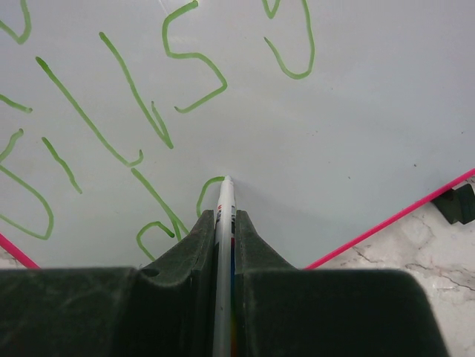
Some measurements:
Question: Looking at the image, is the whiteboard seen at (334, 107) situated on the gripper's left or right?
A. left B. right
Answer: B

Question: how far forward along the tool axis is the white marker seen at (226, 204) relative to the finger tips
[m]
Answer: 0.008 meters

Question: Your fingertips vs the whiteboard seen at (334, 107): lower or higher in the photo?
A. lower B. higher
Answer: A

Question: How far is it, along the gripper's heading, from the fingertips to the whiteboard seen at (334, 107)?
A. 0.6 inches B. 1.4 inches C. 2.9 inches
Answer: C

